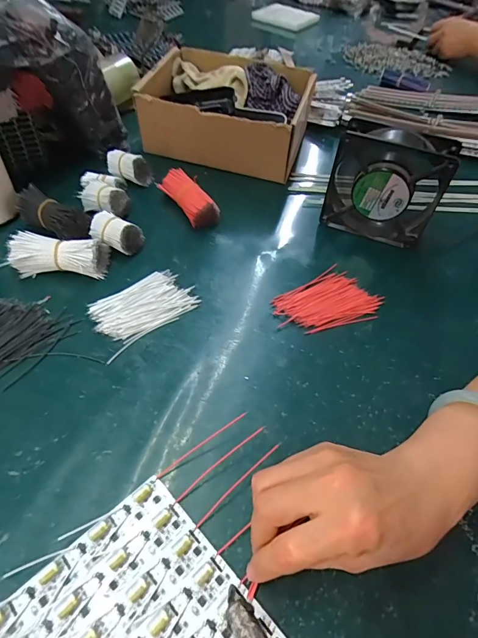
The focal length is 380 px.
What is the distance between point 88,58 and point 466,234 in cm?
50.1

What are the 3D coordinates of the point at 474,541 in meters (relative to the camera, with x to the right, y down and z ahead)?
(0.166, 0.157, 0.271)

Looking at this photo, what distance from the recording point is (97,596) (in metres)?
0.240

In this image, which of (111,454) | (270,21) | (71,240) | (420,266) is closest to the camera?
(111,454)

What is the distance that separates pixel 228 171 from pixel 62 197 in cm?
24.0

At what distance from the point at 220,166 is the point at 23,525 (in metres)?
0.455

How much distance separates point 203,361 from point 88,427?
0.361 ft

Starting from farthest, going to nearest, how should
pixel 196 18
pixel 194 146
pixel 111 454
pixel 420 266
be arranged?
1. pixel 196 18
2. pixel 194 146
3. pixel 420 266
4. pixel 111 454

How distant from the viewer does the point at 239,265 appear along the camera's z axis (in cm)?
43.2

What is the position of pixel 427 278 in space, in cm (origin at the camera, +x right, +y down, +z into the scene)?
(21.3, -4.6, 43.4)

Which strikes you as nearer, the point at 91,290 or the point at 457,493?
the point at 457,493

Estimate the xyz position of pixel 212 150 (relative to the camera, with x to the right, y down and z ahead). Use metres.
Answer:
(-0.035, -0.221, 0.505)

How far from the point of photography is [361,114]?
604mm

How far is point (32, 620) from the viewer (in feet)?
0.757

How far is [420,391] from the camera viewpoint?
34.5cm

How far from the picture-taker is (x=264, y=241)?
0.457 metres

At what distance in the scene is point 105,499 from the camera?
27.5 centimetres

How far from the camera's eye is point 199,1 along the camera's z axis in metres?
1.206

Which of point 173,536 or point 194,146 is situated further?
point 194,146

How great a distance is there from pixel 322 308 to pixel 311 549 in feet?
0.760

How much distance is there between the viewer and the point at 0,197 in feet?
1.383

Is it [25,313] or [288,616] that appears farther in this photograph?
[25,313]

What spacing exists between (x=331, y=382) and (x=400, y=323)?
108 millimetres
